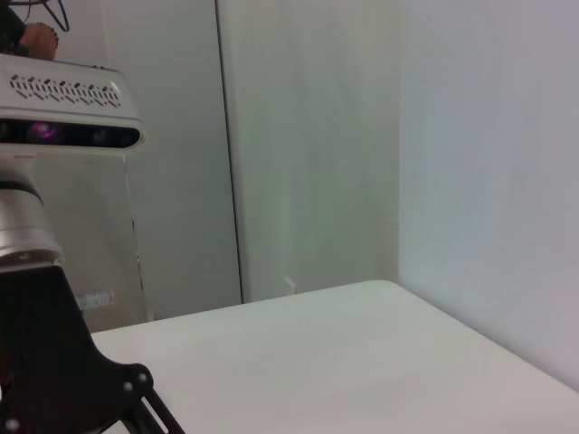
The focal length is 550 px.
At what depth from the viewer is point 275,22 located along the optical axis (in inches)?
60.84

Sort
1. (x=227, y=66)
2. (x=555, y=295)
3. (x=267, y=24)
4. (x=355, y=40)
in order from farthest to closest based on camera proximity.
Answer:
1. (x=227, y=66)
2. (x=267, y=24)
3. (x=355, y=40)
4. (x=555, y=295)

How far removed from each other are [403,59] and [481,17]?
0.16 meters

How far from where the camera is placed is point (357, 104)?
1163 millimetres

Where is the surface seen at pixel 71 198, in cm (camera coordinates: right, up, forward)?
(-84.4, 7.5, 208.6)

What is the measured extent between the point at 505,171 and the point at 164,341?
45.2 cm

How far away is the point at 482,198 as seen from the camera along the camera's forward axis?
0.64m

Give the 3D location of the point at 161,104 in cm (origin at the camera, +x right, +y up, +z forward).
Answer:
(-51.5, 43.8, 211.8)

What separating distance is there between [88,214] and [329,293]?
1.55 meters

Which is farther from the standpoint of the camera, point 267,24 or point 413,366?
point 267,24

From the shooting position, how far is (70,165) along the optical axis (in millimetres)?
2058

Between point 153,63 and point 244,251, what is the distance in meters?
0.80

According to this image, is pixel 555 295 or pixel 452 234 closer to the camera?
pixel 555 295

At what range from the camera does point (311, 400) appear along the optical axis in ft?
1.81

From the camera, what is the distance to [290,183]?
1.58m

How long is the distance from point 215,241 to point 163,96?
2.005 ft

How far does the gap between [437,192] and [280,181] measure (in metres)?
0.98

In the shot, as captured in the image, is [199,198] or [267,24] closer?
[267,24]

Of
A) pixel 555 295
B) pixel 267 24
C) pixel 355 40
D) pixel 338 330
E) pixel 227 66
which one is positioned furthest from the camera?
pixel 227 66

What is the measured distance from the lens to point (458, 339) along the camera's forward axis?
2.179 ft

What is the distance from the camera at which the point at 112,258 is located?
2174 millimetres

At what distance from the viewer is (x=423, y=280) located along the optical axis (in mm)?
778

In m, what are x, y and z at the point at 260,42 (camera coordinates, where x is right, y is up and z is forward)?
(-0.108, 0.541, 1.688)
